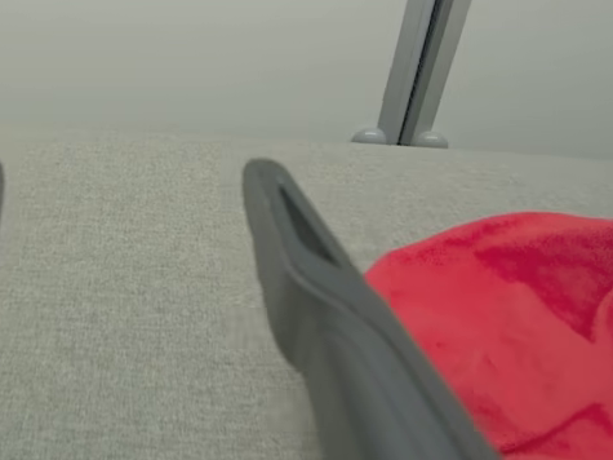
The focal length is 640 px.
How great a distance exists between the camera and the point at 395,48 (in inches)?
29.03

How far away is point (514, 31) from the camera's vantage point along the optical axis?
74.6 centimetres

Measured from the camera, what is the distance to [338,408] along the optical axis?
75mm

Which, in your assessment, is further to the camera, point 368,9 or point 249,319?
point 368,9

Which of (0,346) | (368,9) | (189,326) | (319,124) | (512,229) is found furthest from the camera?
(319,124)

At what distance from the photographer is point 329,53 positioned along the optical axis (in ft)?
2.382

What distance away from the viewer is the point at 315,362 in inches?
3.22

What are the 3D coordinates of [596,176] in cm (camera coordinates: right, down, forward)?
(18.6, -3.8, 47.4)

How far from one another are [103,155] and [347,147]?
0.170 meters

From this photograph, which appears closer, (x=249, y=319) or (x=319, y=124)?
(x=249, y=319)

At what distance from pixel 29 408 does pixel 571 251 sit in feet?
0.778

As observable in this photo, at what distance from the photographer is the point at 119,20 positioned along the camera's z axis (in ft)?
2.160

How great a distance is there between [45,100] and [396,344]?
2.348ft

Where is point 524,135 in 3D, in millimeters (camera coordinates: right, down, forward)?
(252, -116, 830)

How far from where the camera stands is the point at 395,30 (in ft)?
2.372

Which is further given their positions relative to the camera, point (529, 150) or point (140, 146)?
point (529, 150)

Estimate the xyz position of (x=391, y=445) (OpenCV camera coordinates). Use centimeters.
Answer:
(0.8, 2.0, 6.8)

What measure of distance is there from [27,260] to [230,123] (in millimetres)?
492

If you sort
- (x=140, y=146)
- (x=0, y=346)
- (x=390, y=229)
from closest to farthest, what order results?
(x=0, y=346), (x=390, y=229), (x=140, y=146)

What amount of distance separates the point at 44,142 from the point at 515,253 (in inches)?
10.91

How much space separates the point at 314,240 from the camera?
9.2 centimetres

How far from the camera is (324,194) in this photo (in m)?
0.390

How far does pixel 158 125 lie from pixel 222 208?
42.1 cm
